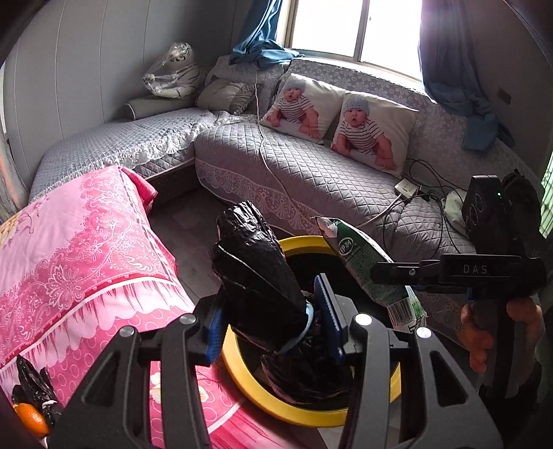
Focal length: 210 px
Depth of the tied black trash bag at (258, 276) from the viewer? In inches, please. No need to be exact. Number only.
4

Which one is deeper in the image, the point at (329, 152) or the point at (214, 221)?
point at (214, 221)

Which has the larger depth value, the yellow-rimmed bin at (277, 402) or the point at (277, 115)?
point at (277, 115)

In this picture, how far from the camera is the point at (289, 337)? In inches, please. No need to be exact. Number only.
4

